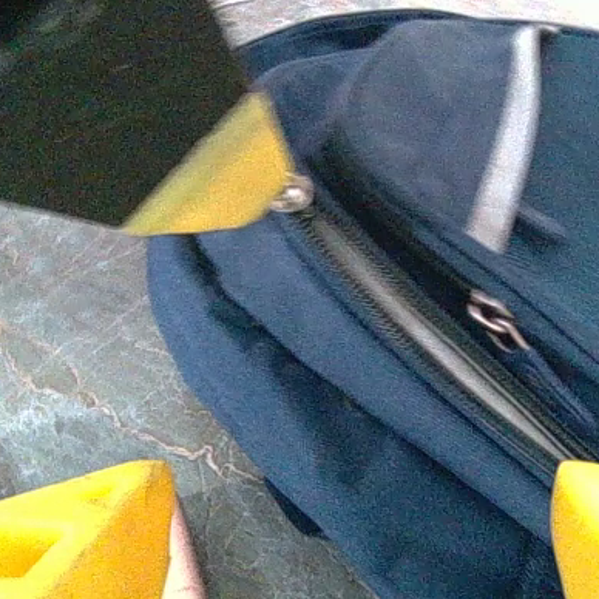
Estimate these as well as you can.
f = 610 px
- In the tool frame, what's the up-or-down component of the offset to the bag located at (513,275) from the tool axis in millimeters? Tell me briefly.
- Target offset 3 mm up.
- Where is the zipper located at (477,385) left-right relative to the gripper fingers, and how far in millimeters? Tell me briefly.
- My estimate is 28 mm right.
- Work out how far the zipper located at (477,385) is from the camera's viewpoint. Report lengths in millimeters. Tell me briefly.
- I'd say 148 mm.
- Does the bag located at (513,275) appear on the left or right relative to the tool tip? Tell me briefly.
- It's right for the bag located at (513,275).
